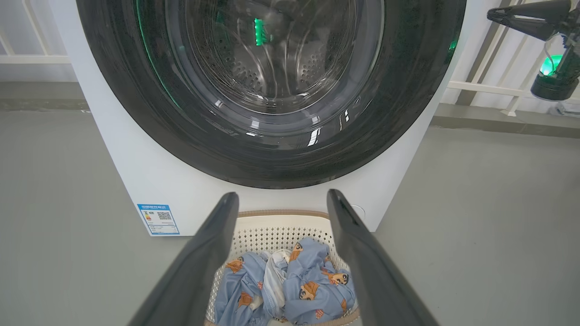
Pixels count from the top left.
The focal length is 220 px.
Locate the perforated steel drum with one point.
(272, 68)
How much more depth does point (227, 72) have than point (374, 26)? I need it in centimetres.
5.5 cm
